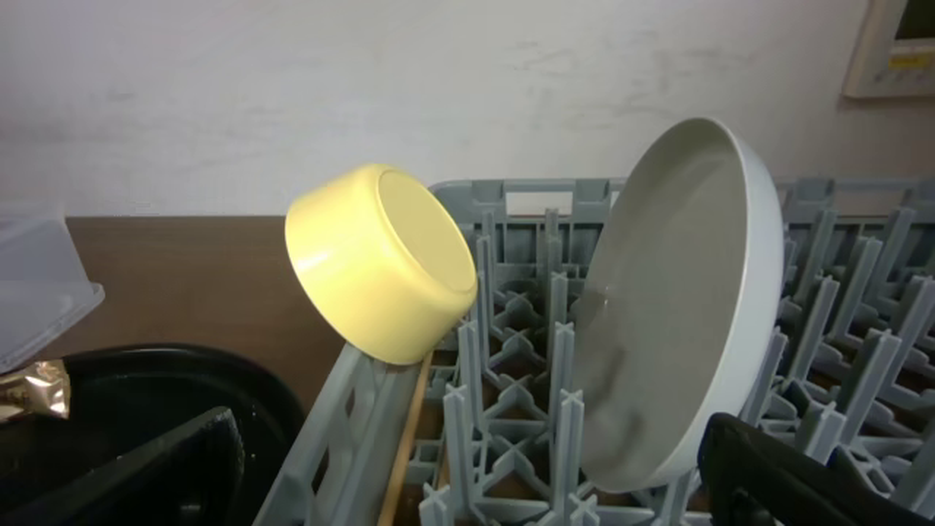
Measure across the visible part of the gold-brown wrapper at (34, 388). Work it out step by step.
True size: about 3.4 cm
Endpoints: (33, 364), (35, 412)
Apparent size = sqrt((35 - 33)^2 + (412 - 364)^2) = 48 px
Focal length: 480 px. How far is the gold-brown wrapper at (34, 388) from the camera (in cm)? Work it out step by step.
Distance = focal length * true size / apparent size = 480 * 3.4 / 48 = 34.0 cm
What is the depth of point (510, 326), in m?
0.393
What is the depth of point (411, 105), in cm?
57.6
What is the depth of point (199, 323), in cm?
45.0
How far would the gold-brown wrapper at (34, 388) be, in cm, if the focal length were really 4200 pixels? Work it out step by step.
Distance = focal length * true size / apparent size = 4200 * 3.4 / 48 = 297.5 cm
